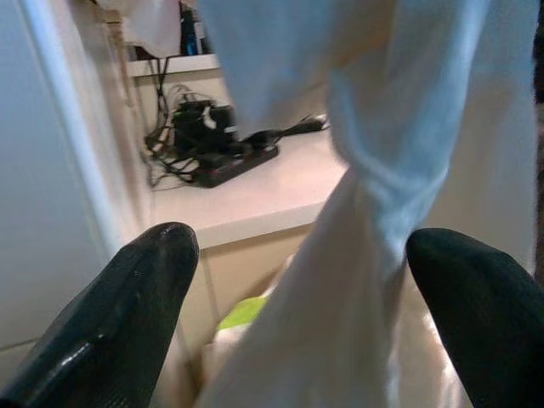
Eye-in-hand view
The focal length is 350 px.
(1) Does the photo show a hanging white cloth?
Solution: yes
(2) What distance is pixel x=357, y=31 from the camera at? No need to be exact.
Solution: 0.08 meters
(3) Estimate the distance from the camera to pixel x=320, y=13. No need to be exact.
Solution: 0.08 meters
